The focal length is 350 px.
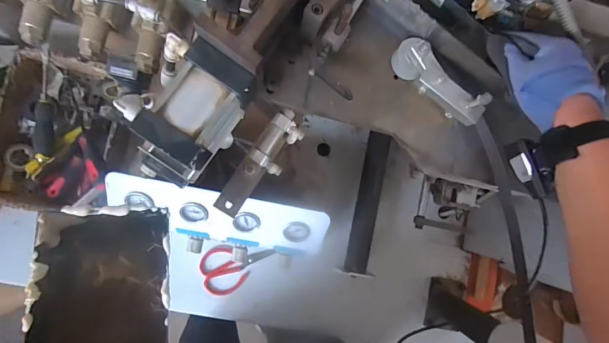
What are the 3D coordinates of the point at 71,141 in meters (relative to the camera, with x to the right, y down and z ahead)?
(-0.444, -0.057, 0.667)

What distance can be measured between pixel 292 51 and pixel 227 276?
50.4 cm

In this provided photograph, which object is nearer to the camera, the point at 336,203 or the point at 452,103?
the point at 452,103

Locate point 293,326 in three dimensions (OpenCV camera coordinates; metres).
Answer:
(-0.024, 0.344, 0.774)

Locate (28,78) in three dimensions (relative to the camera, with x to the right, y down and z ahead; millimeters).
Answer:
(-522, -176, 663)

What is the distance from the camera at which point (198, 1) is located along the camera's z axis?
456 millimetres

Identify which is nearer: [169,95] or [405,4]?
[169,95]

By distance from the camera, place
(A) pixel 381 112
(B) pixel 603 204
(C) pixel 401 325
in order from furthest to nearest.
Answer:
(C) pixel 401 325 > (A) pixel 381 112 > (B) pixel 603 204

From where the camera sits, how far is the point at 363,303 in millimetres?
790

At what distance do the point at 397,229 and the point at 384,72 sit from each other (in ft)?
1.46

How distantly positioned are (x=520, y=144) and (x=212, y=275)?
613mm

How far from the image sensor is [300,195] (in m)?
0.78

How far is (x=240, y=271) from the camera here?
75.4cm

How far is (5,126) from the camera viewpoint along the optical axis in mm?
652

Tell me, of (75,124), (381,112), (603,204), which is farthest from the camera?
(75,124)

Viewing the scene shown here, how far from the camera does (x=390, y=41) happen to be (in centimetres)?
46.6

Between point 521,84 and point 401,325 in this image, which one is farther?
point 401,325

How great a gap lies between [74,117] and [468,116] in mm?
701

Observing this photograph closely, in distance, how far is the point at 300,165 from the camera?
78.1 cm

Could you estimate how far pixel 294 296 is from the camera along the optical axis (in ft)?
2.56

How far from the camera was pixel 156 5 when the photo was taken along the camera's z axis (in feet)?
1.48

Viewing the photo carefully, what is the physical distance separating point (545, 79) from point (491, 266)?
21.81 inches

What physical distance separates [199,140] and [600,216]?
0.38m
